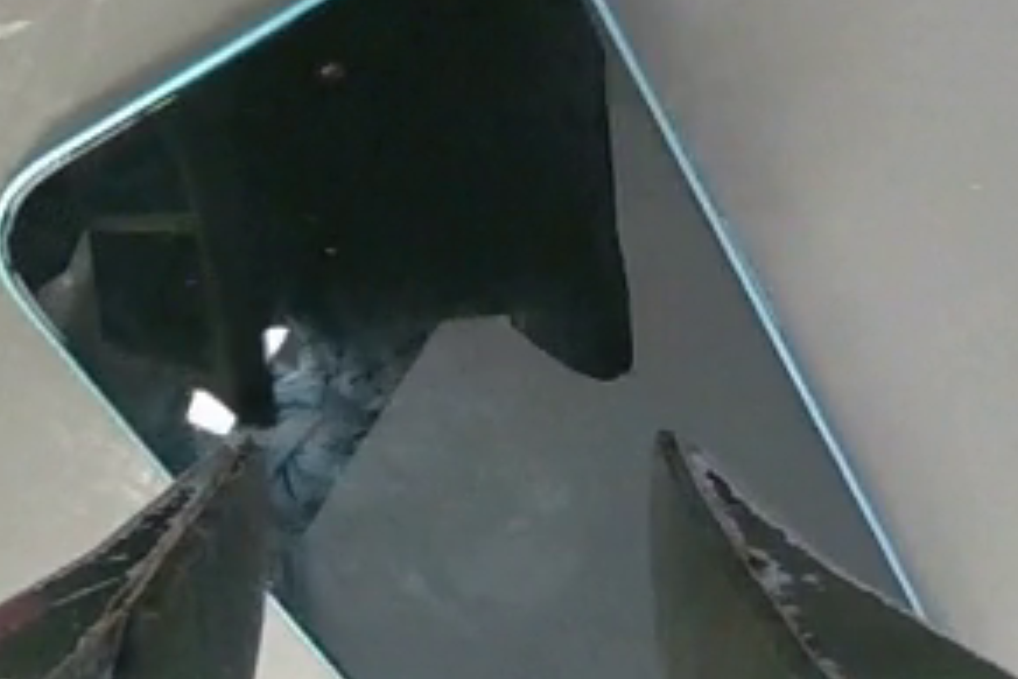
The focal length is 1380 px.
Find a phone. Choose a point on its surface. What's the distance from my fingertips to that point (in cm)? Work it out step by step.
Where the fingertips would meet: pixel (458, 471), depth ≈ 14.9 cm
Phone: pixel (404, 236), depth ≈ 15.6 cm
Ahead = object depth - fingertip depth = 15.6 - 14.9 = 0.7 cm
Right of the fingertips ≈ -0.6 cm
Down from the fingertips ≈ -2.6 cm
Straight-line distance = sqrt(ahead^2 + right^2 + down^2) = sqrt(0.7^2 + (-0.6)^2 + (-2.6)^2) = 2.8 cm
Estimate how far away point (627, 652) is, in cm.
18.6
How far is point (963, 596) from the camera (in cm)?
19.5
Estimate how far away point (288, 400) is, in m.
0.164
